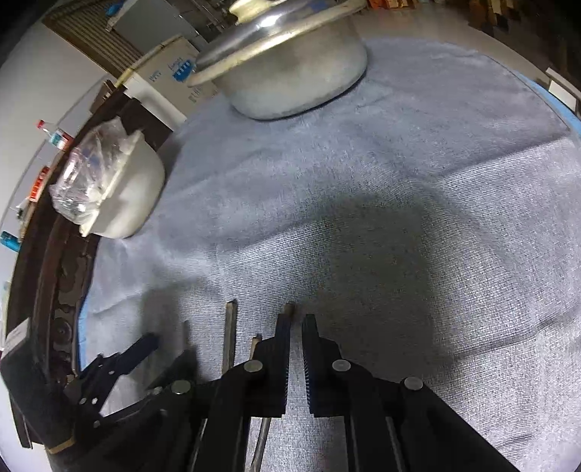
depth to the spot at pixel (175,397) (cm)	5.6
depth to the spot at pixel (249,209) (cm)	19.6
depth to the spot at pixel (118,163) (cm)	23.1
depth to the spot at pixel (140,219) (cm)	28.8
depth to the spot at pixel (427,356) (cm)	9.4
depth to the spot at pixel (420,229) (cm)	12.4
